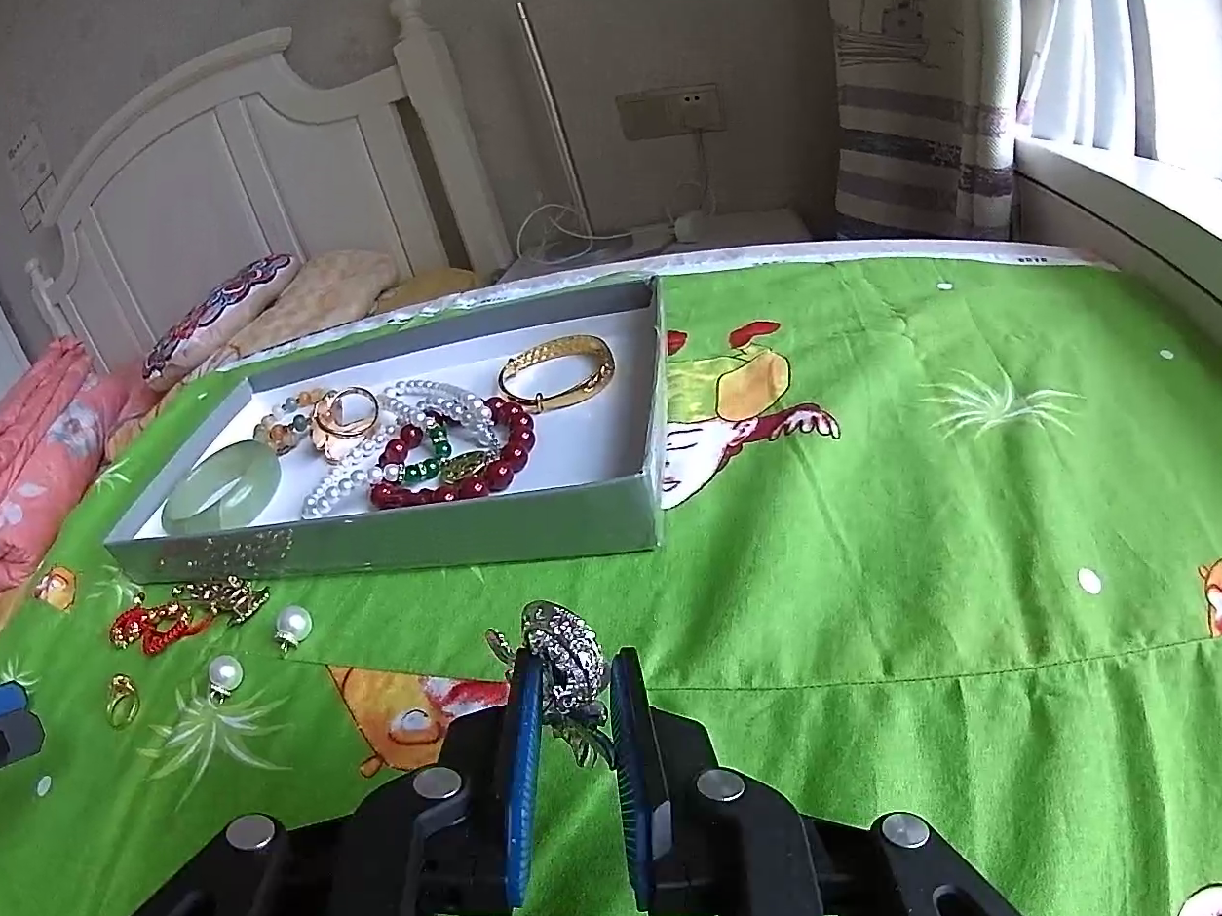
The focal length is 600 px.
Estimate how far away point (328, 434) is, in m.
0.299
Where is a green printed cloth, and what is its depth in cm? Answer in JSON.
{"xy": [996, 561], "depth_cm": 15.2}
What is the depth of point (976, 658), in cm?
13.2
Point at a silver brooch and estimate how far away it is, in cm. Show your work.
Pixel: (557, 636)
Endpoints: (548, 601), (595, 758)
Size in the image = √((595 - 548)² + (758 - 601)²) = 164 px
Actual size ≈ 3.5 cm
Depth = focal length × actual size / size in the image = 600 × 3.5 / 164 = 12.8 cm
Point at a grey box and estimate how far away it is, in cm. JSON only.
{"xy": [601, 517], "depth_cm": 18.9}
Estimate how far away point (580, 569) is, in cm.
20.1
